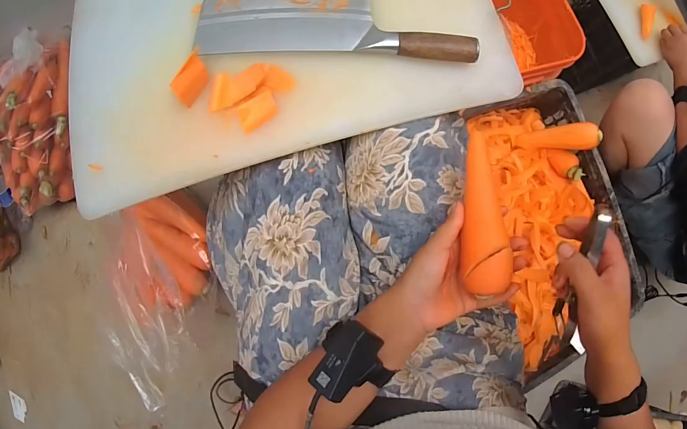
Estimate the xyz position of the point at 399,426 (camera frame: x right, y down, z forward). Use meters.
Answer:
(0.041, 0.196, 0.309)

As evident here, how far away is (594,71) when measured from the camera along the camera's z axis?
661 millimetres

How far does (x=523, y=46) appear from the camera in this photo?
0.66 meters

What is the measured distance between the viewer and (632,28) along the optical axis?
0.50 metres

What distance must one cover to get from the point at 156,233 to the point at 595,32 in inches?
37.83

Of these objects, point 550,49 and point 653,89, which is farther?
point 550,49

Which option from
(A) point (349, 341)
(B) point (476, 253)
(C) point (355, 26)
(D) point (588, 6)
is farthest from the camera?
(D) point (588, 6)

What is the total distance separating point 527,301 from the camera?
0.53 meters

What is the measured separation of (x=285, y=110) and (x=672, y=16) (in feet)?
2.69

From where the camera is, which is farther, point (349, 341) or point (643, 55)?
point (643, 55)

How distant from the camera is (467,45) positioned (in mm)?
368

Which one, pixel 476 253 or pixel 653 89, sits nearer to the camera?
pixel 476 253

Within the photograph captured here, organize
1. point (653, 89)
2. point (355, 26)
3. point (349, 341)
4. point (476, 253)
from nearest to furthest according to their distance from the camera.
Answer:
point (349, 341)
point (476, 253)
point (355, 26)
point (653, 89)

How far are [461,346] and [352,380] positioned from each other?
14.8 centimetres

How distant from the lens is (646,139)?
48.9 centimetres

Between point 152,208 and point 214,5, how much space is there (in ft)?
1.40

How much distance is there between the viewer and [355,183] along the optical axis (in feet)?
1.45

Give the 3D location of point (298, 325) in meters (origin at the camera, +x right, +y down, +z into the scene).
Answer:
(-0.051, 0.114, 0.383)

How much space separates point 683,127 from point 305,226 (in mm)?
623

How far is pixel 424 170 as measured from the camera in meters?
0.40

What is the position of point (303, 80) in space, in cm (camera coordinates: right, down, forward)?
(-4.6, -13.8, 37.9)

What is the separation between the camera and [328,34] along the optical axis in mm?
376

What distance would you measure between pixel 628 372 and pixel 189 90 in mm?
501
